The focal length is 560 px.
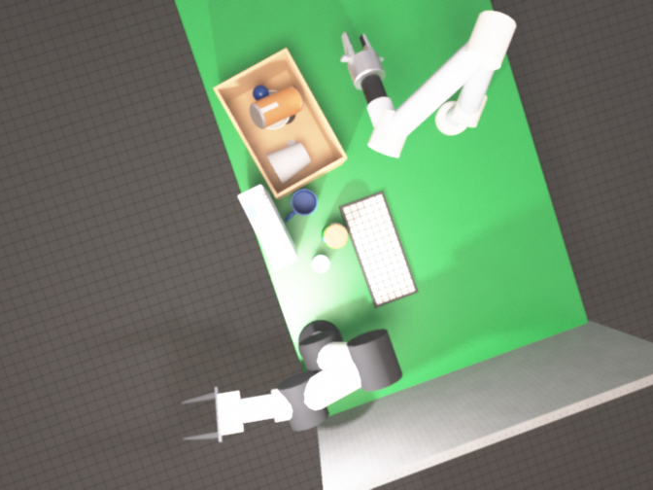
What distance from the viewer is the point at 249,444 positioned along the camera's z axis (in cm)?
250.5

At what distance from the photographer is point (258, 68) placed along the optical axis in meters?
1.355

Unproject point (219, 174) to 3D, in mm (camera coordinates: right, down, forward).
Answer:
(-469, -308, 2438)

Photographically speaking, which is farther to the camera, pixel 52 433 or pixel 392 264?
pixel 52 433

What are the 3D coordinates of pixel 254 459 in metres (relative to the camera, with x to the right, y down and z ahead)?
(-0.326, 0.965, 2.510)

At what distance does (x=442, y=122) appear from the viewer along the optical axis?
1.504 metres

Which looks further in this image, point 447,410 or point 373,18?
point 373,18

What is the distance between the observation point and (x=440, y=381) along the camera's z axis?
1.532 meters

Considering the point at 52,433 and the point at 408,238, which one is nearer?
the point at 408,238

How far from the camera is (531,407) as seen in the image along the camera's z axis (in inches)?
47.46

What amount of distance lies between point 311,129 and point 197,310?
123.9 cm

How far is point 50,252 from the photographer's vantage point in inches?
95.07

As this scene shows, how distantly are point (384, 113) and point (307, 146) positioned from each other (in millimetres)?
449

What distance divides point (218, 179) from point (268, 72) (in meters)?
1.068

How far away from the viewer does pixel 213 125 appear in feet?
7.960

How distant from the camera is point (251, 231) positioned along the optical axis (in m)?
2.458

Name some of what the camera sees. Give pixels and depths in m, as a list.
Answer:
- mug (303, 203): 1.525 m
- cup (289, 160): 1.438 m
- keyboard (378, 249): 1.530 m
- can (276, 107): 1.343 m

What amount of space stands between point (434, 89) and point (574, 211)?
5.877 ft
